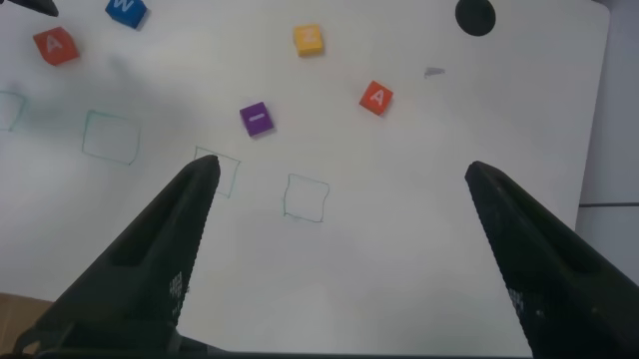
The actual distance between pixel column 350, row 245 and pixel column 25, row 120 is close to 38.8 cm.
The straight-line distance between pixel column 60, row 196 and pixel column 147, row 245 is 35.6 cm.
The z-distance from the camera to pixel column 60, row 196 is 34.8 cm.
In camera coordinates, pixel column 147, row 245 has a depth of 8.1 cm.
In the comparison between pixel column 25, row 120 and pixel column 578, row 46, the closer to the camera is pixel column 25, row 120.
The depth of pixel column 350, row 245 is 39.0 cm.
